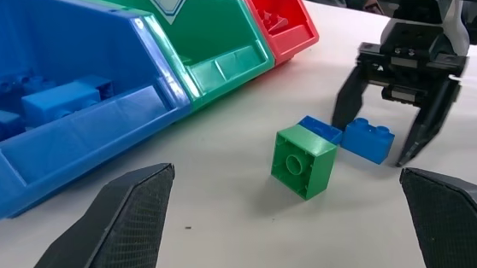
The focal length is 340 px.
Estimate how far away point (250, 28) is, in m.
0.278
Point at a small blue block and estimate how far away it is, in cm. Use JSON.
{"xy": [370, 142], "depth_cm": 22.3}
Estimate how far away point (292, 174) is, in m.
0.193
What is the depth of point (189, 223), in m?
0.165
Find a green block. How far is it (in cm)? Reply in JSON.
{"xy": [303, 159], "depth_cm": 18.2}
